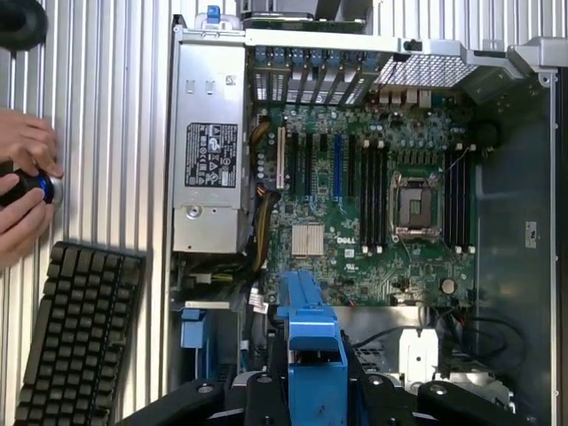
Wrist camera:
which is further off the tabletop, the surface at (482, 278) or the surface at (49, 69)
the surface at (482, 278)

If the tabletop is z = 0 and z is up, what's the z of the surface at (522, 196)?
109 mm

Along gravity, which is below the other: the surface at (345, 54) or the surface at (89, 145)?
the surface at (89, 145)

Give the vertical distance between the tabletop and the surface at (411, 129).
18 mm

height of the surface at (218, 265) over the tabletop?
91 mm

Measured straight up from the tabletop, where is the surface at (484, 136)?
46 mm

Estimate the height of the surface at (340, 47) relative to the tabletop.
169 mm

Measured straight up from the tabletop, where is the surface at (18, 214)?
64 mm

